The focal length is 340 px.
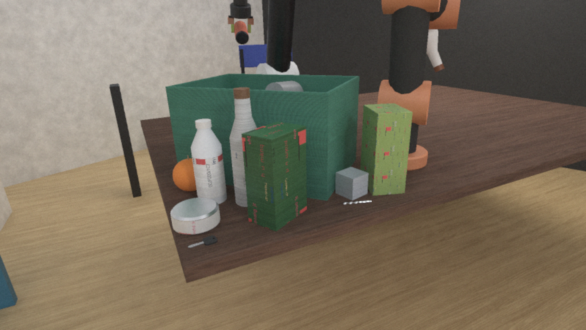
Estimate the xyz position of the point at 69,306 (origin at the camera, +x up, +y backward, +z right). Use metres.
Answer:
(-0.527, -1.282, -0.835)

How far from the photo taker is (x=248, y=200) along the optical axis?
0.618 meters

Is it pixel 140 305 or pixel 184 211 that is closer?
pixel 184 211

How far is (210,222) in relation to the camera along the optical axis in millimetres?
601

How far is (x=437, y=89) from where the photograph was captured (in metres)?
1.961

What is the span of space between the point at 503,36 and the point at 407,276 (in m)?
1.970

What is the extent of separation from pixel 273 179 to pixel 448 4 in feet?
2.039

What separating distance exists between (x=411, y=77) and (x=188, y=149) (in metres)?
0.539

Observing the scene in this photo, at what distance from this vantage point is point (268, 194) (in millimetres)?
583

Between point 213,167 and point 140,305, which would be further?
point 140,305

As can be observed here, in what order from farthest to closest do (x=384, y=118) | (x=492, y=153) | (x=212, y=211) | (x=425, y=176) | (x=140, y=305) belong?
(x=140, y=305), (x=492, y=153), (x=425, y=176), (x=384, y=118), (x=212, y=211)

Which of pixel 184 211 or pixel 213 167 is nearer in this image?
pixel 184 211

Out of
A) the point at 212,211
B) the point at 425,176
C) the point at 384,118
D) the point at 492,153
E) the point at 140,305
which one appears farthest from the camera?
the point at 140,305

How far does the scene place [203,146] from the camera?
25.96 inches

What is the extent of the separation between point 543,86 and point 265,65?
2.181 metres

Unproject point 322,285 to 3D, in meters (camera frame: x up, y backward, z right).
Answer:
(-0.473, -1.351, 0.117)

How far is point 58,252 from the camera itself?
1607 mm

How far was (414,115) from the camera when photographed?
2.636ft

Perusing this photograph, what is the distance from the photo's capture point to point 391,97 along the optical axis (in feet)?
2.655

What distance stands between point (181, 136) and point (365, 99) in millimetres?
1147

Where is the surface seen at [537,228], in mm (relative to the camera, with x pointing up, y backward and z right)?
(-311, -1689, 1207)

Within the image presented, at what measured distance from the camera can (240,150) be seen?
25.51 inches

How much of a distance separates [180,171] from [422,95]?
1.852ft
